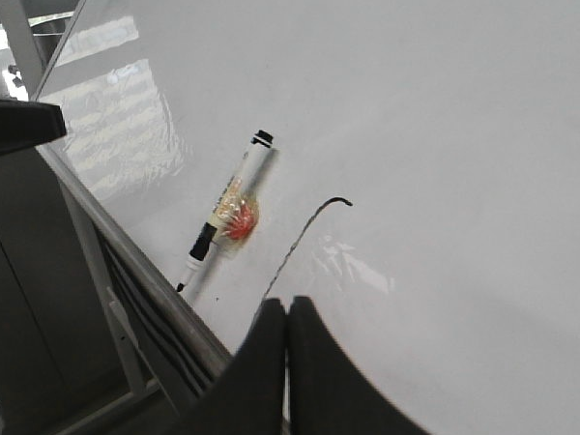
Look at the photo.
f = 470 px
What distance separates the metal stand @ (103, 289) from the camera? 1027 mm
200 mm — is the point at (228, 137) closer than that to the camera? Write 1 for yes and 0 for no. 0
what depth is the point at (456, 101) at 266 mm
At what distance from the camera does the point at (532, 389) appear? 212 mm
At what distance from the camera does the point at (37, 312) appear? 1154 mm
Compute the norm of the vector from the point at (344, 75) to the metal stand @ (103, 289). 861 mm
